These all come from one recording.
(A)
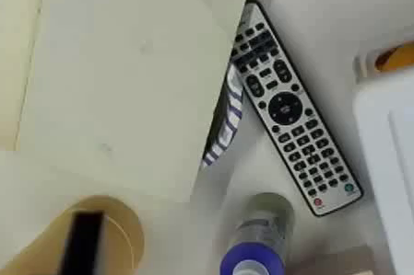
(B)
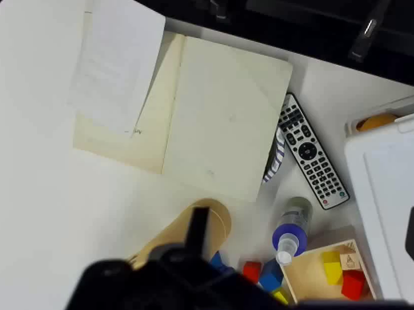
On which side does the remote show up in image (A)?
right

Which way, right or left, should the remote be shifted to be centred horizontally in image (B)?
left

